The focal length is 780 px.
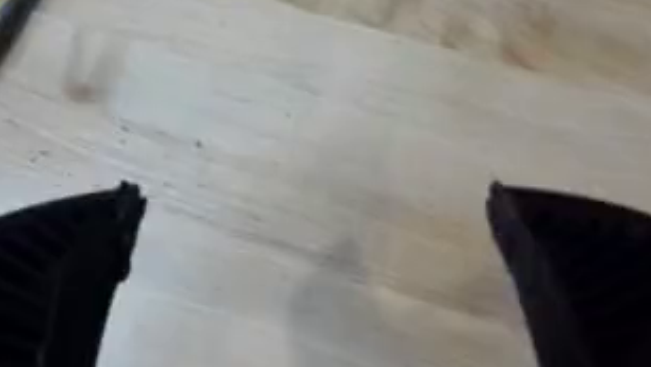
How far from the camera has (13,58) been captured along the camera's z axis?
1.513 feet

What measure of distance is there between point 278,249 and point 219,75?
107mm

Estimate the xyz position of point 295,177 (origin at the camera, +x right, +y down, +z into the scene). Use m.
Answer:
(-0.017, -0.004, 0.431)

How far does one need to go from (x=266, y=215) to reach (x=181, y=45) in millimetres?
113

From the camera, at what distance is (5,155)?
453 mm

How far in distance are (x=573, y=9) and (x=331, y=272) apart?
197 millimetres

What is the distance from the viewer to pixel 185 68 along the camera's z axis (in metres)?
0.45

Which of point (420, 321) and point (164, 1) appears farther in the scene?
point (164, 1)

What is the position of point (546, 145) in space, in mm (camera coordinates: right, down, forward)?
(118, -21, 418)

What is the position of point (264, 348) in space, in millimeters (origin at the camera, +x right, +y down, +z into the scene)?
(-33, 88, 419)

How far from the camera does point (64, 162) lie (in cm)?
44.8

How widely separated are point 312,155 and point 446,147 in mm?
73

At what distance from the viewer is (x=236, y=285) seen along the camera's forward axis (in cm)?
42.6

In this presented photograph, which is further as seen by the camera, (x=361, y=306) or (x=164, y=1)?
(x=164, y=1)

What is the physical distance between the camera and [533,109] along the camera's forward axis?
0.42 metres

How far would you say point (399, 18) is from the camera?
1.438 ft

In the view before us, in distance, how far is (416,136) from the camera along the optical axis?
42.6cm

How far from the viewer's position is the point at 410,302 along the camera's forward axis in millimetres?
413

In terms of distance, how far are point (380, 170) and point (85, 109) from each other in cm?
17.6

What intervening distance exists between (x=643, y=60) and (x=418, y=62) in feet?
0.39
